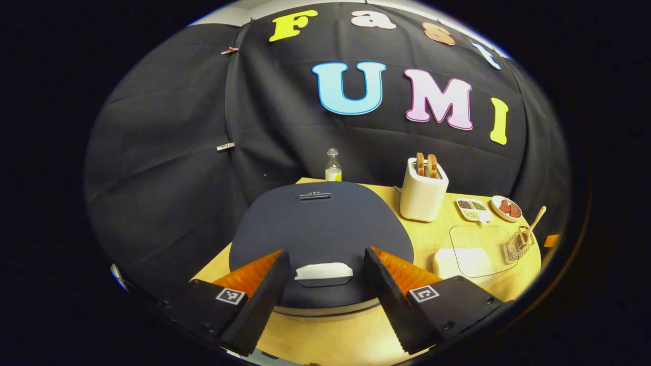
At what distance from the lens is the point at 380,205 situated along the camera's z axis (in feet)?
0.710

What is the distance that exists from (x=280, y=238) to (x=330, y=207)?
0.081 m

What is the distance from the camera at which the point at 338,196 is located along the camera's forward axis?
0.774ft

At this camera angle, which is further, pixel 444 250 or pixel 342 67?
pixel 342 67

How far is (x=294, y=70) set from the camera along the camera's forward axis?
58.5 centimetres

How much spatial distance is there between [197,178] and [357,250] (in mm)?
780

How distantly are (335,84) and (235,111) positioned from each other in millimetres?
562

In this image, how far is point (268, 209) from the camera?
0.701ft

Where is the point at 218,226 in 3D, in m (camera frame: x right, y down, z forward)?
(-0.583, 0.243, 0.711)

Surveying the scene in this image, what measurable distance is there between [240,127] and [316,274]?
900 millimetres

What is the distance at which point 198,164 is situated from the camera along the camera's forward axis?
0.579 m

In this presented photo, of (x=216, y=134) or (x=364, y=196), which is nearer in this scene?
(x=364, y=196)

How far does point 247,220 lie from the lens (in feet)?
0.630

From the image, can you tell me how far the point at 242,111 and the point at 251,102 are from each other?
0.249ft

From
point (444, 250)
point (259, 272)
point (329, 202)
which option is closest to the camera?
point (259, 272)

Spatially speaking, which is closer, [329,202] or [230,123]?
[329,202]

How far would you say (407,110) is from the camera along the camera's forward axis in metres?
0.551

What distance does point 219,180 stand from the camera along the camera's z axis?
722 mm

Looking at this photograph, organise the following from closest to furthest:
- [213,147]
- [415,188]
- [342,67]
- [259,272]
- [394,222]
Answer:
[259,272] < [394,222] < [415,188] < [342,67] < [213,147]

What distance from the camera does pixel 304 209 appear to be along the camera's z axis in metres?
0.211

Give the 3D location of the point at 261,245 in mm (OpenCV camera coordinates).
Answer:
(-73, 74, 158)

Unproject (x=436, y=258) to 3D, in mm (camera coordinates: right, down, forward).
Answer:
(247, 184, 272)

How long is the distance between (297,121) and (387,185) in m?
0.545
